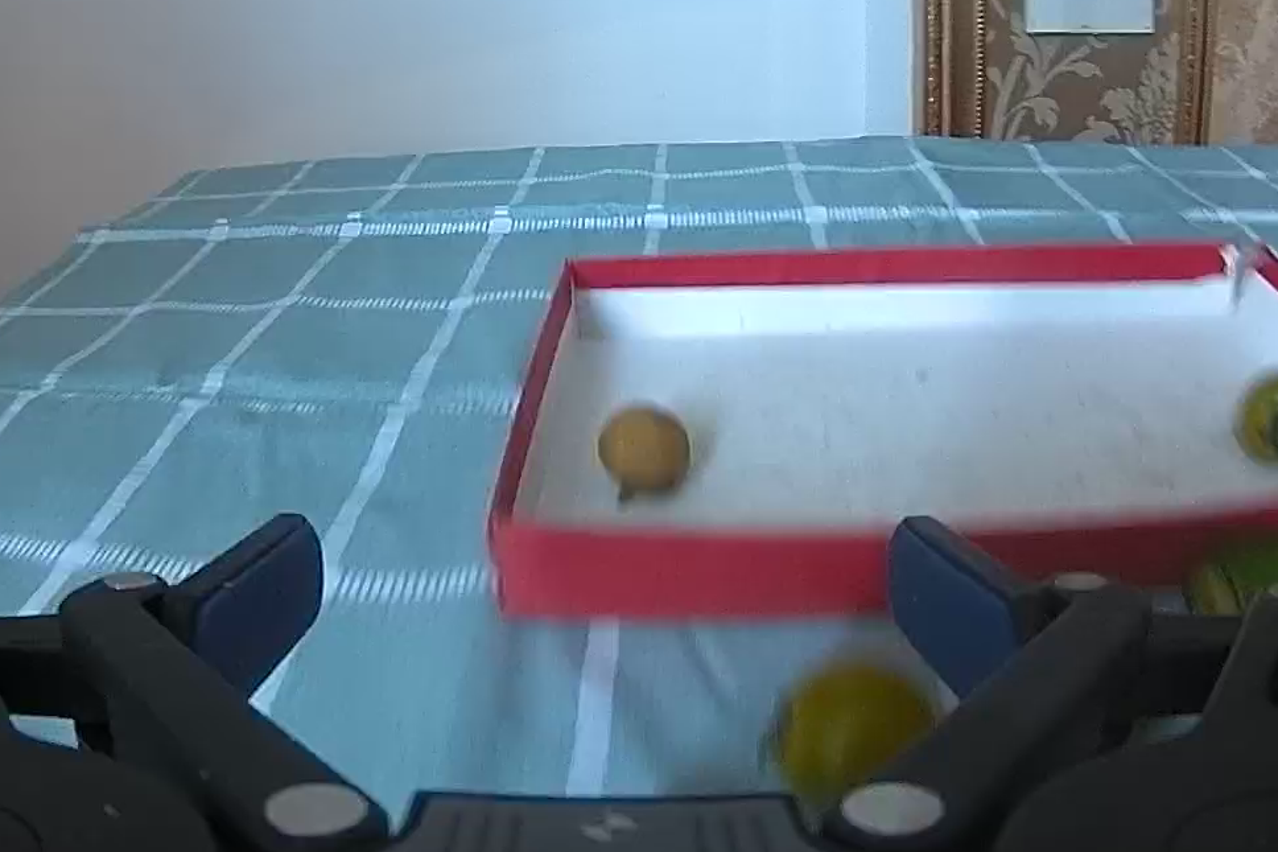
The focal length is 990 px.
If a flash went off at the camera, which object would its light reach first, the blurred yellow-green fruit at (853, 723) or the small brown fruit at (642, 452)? the blurred yellow-green fruit
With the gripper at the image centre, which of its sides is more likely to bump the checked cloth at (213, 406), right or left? left
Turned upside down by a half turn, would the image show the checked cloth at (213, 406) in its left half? no
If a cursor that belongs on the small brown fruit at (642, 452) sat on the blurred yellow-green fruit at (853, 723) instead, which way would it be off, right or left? right
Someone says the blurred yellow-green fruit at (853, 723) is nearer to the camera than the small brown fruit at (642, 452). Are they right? yes
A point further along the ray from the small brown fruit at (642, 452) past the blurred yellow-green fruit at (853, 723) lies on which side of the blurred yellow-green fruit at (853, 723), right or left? right
